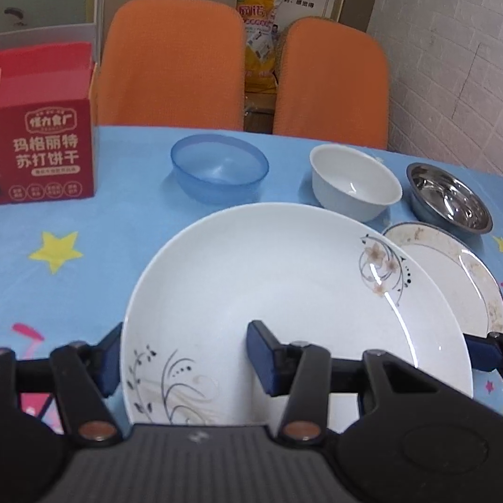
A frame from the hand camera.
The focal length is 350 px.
Query: please estimate depth for the small blue bowl located at x=221, y=169
Result: The camera sees the small blue bowl located at x=221, y=169 at a depth of 40.4 centimetres.
Query: please estimate depth for the steel bowl located at x=442, y=201
Result: The camera sees the steel bowl located at x=442, y=201 at a depth of 41.0 centimetres.
Query: please estimate depth for the white bowl located at x=351, y=182
Result: The camera sees the white bowl located at x=351, y=182 at a depth of 41.3 centimetres.
Query: please estimate depth for the white plate located at x=309, y=271
Result: The camera sees the white plate located at x=309, y=271 at a depth of 18.2 centimetres.
Query: Planning a pinch grasp on the small blue bowl located at x=221, y=169: how wide is it?
Result: The width of the small blue bowl located at x=221, y=169 is 9.8 centimetres.
